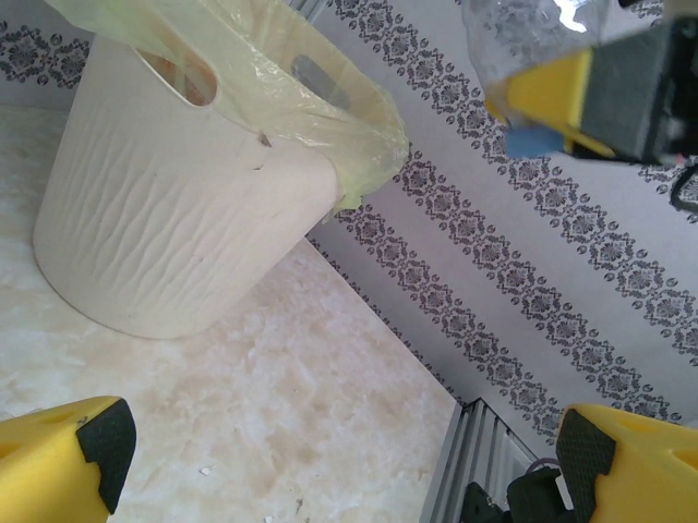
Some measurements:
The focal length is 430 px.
- If you kept only the pixel columns with index above width / 2, would the held bottle near x=524, y=33 still be visible?
- Yes
- To find the cream bin near x=185, y=207 in a copy of this photo flipped top-to-bottom, should you look on the right or left?
- Left
- In a 1x2 grid whose cells are indexed by increasing x, which cell contains the cream bin near x=185, y=207, column 0 or column 1?
- Column 0
